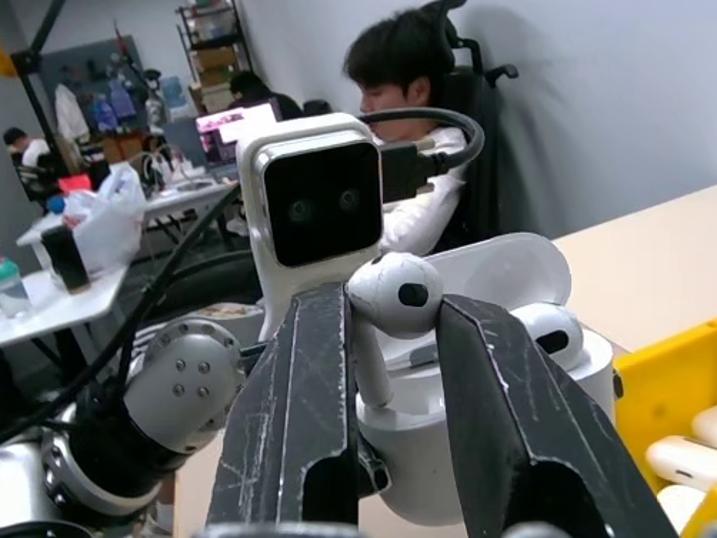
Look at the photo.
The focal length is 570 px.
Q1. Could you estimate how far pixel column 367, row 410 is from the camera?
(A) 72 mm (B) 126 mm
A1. (B) 126 mm

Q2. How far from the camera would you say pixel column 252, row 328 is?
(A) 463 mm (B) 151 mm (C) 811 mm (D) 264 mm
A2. (D) 264 mm

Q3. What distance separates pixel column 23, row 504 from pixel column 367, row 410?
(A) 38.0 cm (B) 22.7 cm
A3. (B) 22.7 cm

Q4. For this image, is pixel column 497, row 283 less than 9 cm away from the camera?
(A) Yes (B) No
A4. (B) No

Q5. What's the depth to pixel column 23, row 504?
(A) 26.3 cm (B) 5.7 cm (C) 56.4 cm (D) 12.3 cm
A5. (A) 26.3 cm

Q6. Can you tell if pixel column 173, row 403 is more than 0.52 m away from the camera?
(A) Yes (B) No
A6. (B) No

